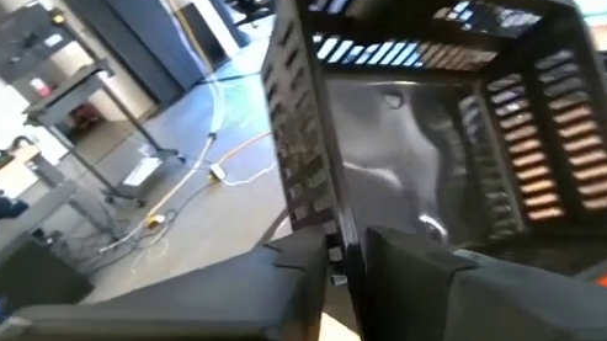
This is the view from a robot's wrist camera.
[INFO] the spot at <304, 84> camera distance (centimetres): 12.4
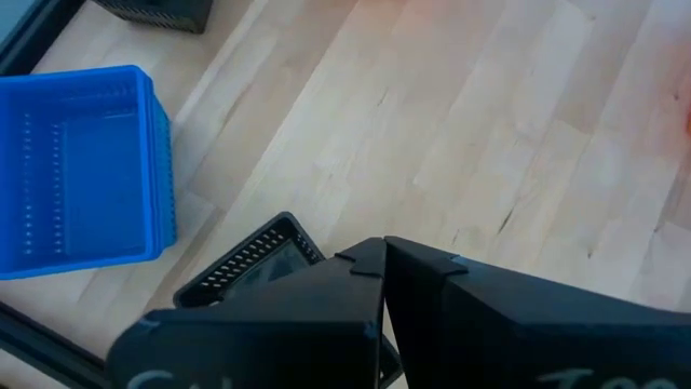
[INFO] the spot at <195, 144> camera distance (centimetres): 33.4
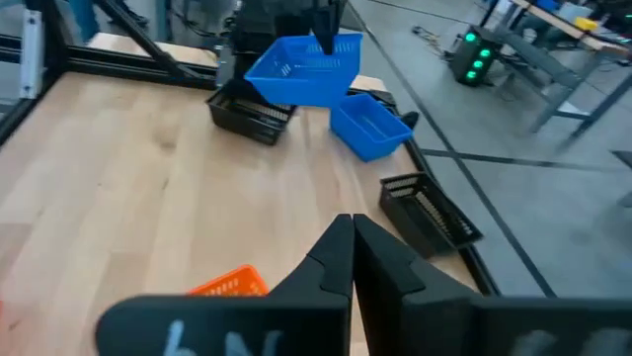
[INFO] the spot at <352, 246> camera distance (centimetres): 8.2
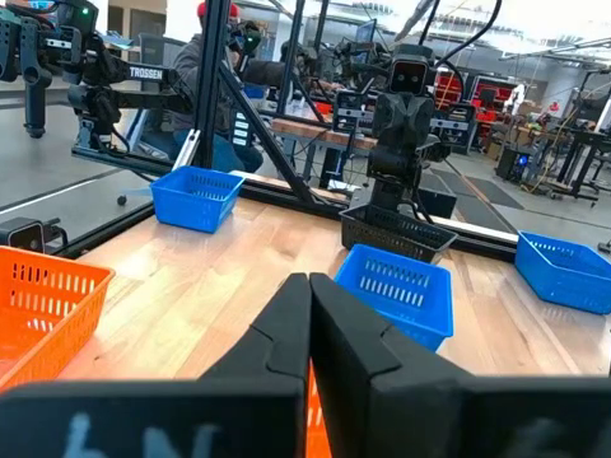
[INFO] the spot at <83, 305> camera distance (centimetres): 29.1
